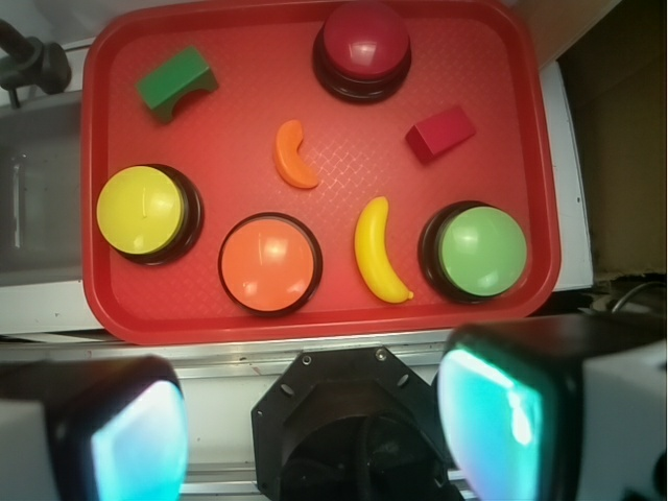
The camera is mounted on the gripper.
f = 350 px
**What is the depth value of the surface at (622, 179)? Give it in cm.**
Somewhere near 29.7 centimetres.

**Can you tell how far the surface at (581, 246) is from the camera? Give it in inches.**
12.3 inches.

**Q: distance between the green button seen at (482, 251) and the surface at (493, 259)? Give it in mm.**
roughly 11 millimetres

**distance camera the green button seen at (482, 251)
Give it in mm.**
Close to 271 millimetres.

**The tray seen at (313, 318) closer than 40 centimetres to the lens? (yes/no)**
yes

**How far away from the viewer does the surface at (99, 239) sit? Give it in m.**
It's roughly 0.289 metres from the lens.

